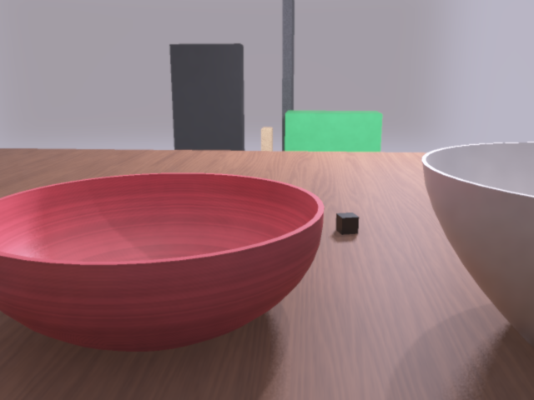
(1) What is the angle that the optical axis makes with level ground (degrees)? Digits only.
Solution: 14
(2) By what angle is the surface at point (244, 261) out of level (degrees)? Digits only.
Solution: 89
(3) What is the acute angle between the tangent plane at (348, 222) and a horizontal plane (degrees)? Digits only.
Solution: 90
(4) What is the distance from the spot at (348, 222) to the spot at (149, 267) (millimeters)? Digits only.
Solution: 303
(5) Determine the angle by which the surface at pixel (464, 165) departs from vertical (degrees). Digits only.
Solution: 15
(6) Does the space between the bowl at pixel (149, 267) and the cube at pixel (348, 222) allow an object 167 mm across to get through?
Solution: No
